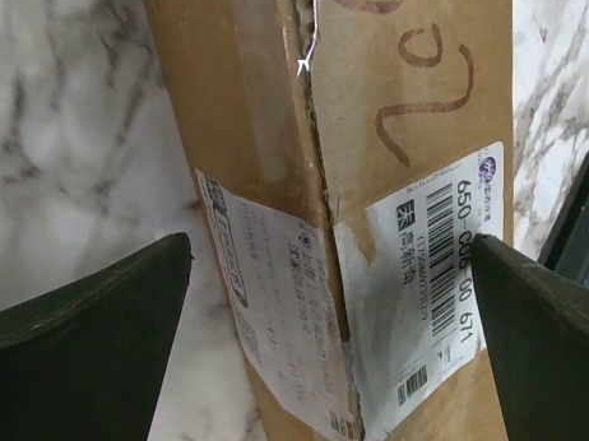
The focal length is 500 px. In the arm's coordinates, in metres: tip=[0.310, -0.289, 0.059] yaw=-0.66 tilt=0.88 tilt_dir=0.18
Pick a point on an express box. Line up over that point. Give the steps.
Express box: at (384, 61)
Where the gripper would land: (327, 246)
Gap right in the image: about -0.008 m, ignoring height (the point only appears right of the landing spot because of the viewpoint)
Gap up in the image: about 0.054 m
Image right, in the arm's axes = (cos(yaw), sin(yaw)) = (cos(-0.66), sin(-0.66)) = (0.790, -0.613)
Image up, in the arm's axes = (-sin(yaw), cos(yaw)) = (0.613, 0.790)
Move = gap right * image right + gap up * image up = -0.008 * (0.790, -0.613) + 0.054 * (0.613, 0.790) = (0.027, 0.048) m
New position = tip + move = (0.310, -0.289) + (0.027, 0.048) = (0.337, -0.241) m
Length of the move = sqrt(0.027^2 + 0.048^2) = 0.055 m
Already lined up (within 0.02 m)? 0.055 >= 0.02, so no
